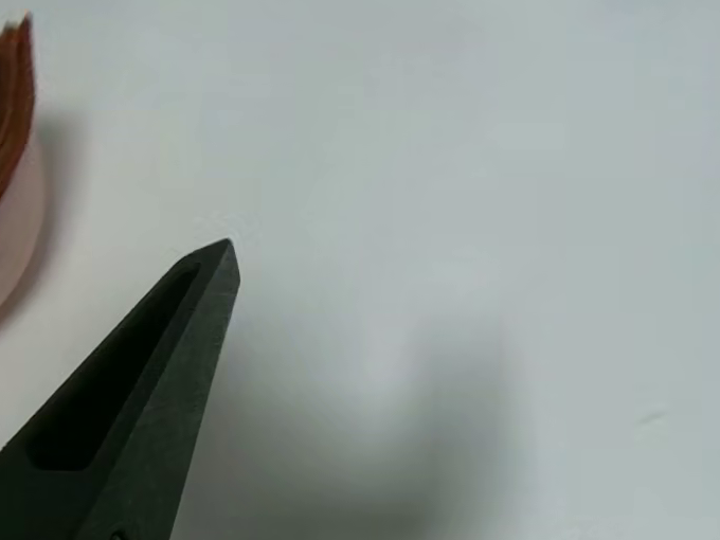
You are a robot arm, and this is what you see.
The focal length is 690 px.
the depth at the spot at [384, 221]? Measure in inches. About 12.4in.
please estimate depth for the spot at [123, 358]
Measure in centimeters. About 9.3cm.
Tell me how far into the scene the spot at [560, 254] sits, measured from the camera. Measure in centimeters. About 30.7cm.
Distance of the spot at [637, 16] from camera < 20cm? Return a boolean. False
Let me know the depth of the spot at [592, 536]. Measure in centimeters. About 24.5cm.
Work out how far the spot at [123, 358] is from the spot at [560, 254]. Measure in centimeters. About 24.7cm.
